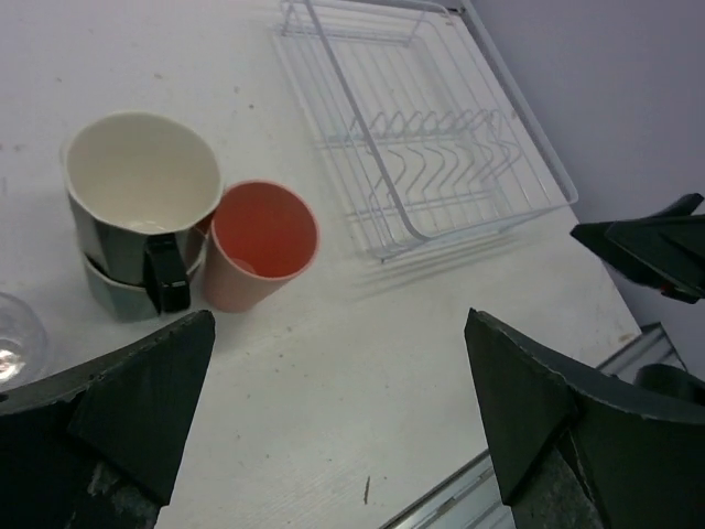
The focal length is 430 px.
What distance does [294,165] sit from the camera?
0.529 m

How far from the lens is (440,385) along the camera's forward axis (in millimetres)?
504

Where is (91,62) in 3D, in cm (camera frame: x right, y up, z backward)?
(-28.8, 22.1, -45.7)

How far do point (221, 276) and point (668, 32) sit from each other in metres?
0.750

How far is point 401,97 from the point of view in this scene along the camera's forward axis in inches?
26.61

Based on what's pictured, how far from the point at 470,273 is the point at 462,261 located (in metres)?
0.021

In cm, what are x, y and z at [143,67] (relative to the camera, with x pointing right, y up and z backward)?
(-24.6, 22.8, -48.4)

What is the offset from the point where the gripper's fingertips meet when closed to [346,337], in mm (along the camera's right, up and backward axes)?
(-6, -52, -324)

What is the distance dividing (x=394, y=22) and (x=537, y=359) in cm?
79.3

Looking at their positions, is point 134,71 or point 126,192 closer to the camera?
point 126,192

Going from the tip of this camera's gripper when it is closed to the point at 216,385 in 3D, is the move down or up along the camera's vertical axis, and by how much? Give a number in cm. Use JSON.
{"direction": "down", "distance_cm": 8.3}

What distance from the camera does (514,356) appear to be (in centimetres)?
10.4

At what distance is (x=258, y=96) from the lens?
0.544 meters

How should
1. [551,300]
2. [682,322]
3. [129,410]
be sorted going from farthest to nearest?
[682,322], [551,300], [129,410]

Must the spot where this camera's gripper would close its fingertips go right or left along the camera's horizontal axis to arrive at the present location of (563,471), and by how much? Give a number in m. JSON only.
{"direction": "right", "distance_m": 0.047}

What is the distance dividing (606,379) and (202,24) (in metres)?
0.622

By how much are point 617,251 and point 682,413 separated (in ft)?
1.314

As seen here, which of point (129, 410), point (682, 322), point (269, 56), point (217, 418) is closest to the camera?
point (129, 410)

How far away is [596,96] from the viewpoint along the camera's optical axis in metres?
0.746

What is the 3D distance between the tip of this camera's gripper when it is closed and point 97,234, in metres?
0.170

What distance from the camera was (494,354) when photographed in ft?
0.396

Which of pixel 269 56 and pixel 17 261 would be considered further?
pixel 269 56

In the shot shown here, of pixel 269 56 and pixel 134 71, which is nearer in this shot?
pixel 134 71

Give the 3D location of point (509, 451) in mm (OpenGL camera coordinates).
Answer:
(38, -47, -108)

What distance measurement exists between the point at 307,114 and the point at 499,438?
531 mm

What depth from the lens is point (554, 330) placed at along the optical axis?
2.078 feet

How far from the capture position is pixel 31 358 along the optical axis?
33.4 centimetres
